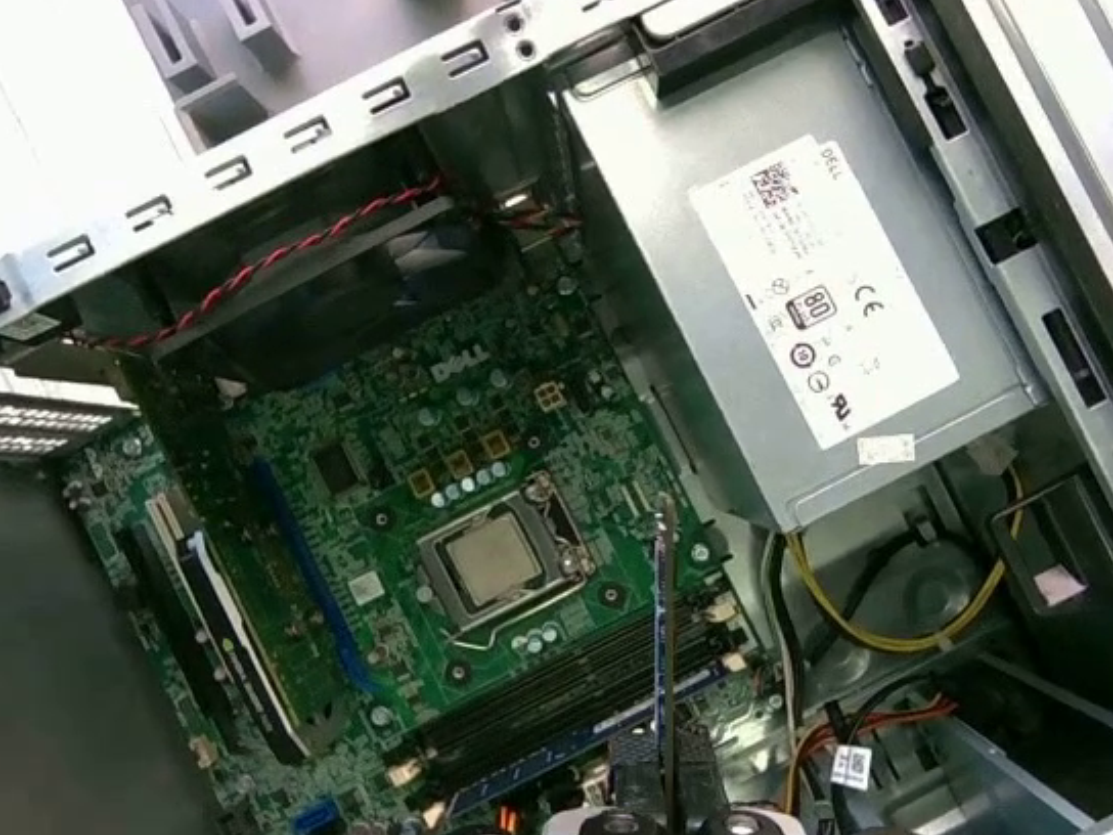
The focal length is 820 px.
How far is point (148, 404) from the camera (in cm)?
28.9
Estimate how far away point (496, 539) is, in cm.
35.1
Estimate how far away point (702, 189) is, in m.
0.219
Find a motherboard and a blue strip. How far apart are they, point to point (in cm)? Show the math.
Motherboard: at (379, 569), depth ~ 35.5 cm
Blue strip: at (346, 647), depth ~ 34.3 cm
Gap across the image ~ 3.3 cm
Depth gap = 35.5 - 34.3 = 1.2 cm
Distance = sqrt(gap across the image**2 + depth gap**2) = sqrt(3.3**2 + 1.2**2) = 3.5 cm
